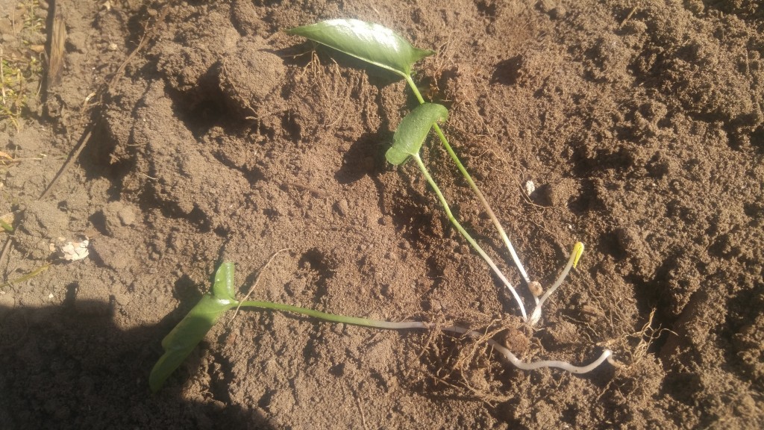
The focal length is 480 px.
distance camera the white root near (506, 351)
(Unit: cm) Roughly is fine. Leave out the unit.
16
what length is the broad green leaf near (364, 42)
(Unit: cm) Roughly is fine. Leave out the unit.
5
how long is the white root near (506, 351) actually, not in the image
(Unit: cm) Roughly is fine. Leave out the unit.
7
